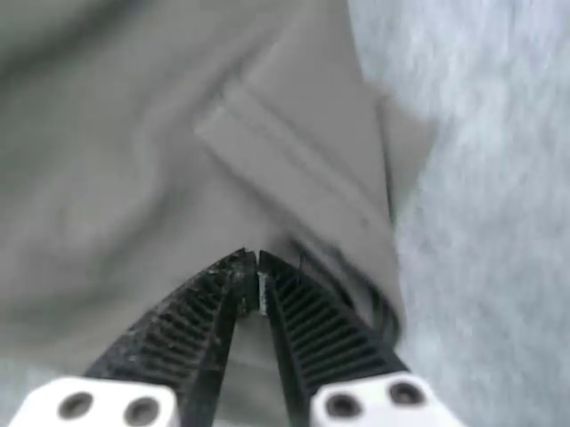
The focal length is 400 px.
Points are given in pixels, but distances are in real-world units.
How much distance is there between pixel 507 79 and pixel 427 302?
8.8 centimetres

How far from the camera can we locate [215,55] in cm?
13.6

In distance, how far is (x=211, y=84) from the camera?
0.453ft

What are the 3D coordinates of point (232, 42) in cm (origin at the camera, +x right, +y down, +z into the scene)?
(-1.6, -5.5, 13.4)

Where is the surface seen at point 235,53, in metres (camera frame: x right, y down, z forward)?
(-0.015, -0.052, 0.135)

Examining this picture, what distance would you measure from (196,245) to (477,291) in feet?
0.37

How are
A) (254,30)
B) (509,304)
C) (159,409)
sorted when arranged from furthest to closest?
(509,304) → (254,30) → (159,409)

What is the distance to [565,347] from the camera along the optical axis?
0.553ft

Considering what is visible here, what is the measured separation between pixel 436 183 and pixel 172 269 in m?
0.10

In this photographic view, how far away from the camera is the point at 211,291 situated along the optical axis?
0.368ft

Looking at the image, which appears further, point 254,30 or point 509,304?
point 509,304

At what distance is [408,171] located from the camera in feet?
0.48

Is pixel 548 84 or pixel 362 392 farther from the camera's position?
pixel 548 84

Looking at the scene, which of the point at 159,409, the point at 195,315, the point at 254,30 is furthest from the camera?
the point at 254,30

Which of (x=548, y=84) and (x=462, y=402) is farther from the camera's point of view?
(x=462, y=402)

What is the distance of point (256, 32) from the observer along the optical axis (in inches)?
5.24

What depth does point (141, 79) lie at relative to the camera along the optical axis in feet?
0.45

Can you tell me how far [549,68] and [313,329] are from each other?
0.12 m

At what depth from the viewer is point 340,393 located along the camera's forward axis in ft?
0.25

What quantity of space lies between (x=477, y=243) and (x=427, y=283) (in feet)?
0.08

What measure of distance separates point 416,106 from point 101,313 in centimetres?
14.1

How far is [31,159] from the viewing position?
14.4 cm

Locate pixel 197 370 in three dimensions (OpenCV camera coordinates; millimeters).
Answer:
(-17, 33, 84)
